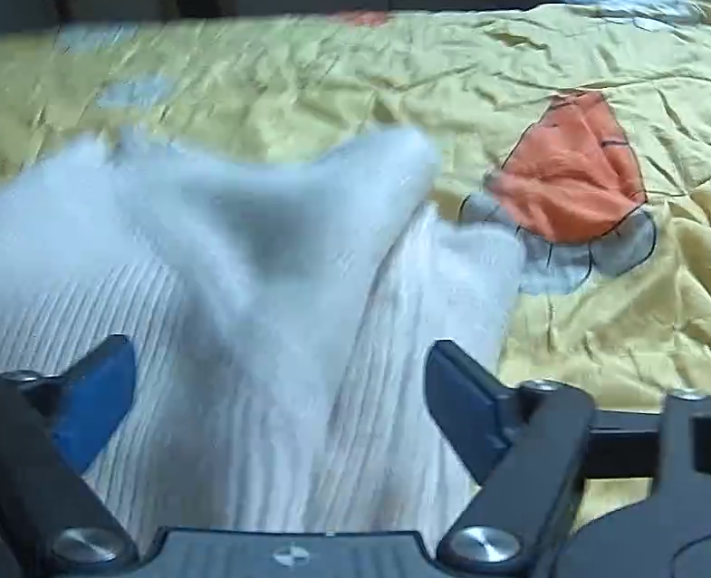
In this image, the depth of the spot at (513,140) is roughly 41 centimetres.
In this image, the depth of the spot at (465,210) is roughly 34 centimetres.
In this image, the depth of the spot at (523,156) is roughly 39 centimetres.
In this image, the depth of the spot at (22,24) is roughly 136 centimetres.
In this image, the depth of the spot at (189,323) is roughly 22 centimetres.
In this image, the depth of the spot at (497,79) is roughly 49 centimetres.
